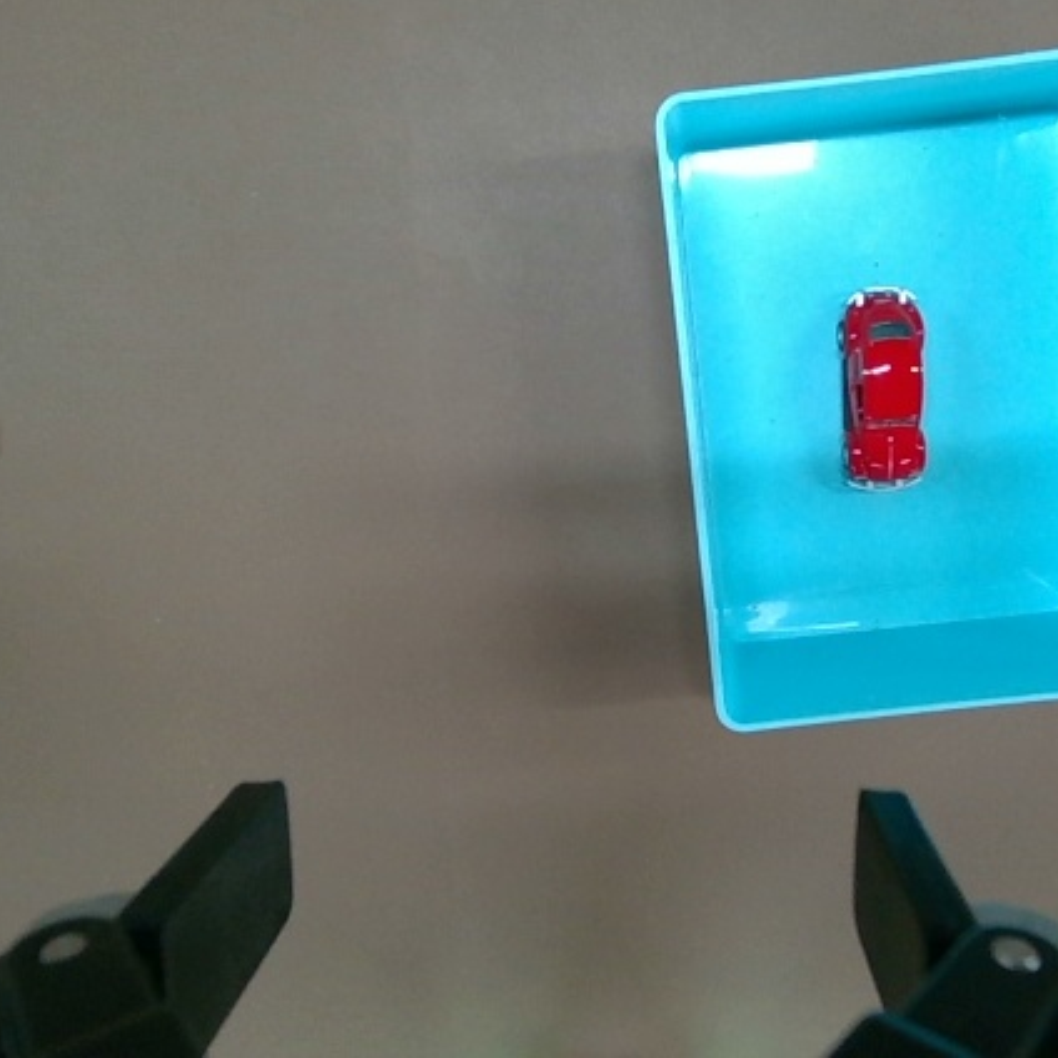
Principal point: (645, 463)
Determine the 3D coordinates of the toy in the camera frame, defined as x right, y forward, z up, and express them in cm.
[13.0, 52.9, 4.0]

